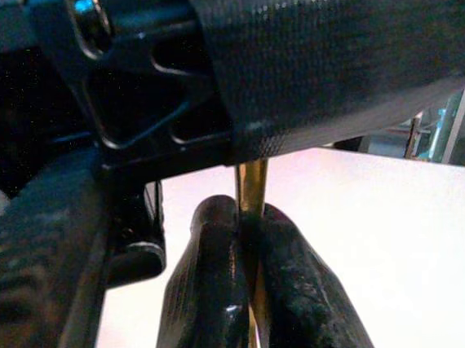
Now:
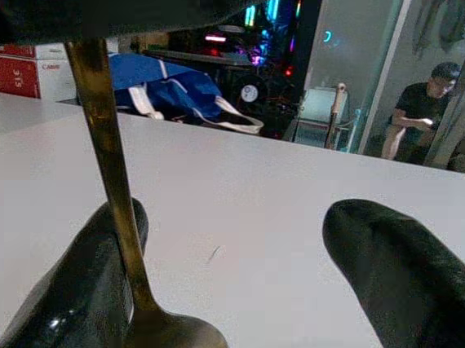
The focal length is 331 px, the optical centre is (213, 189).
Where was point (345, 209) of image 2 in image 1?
on the gripper
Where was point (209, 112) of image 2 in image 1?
hidden
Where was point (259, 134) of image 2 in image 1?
[334, 146]
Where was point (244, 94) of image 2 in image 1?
hidden
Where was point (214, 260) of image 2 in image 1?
hidden
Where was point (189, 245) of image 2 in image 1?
hidden
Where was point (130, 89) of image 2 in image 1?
hidden
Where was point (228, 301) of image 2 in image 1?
hidden
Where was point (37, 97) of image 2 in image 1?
hidden
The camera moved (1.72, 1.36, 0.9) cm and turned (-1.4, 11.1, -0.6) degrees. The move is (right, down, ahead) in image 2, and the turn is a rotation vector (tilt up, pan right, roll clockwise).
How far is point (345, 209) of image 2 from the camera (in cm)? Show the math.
Match in image 1: it moves with the camera, so can't triangulate
Depth by eye ≈ 9.5 cm
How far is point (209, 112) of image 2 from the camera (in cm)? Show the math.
Match in image 1: hidden, so can't triangulate
Depth by eye ≈ 91.3 cm
